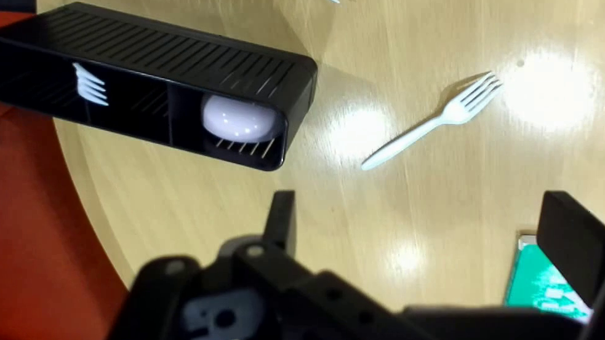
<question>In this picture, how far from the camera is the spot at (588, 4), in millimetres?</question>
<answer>322 mm</answer>
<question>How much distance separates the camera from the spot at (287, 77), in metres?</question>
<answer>0.380 m</answer>
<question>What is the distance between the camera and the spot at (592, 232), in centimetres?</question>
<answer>12.3 cm</answer>
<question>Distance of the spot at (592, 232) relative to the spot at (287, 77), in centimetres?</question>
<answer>29.0 cm</answer>
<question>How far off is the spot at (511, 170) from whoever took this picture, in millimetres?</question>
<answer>424 mm</answer>
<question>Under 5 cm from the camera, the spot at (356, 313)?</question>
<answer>no</answer>
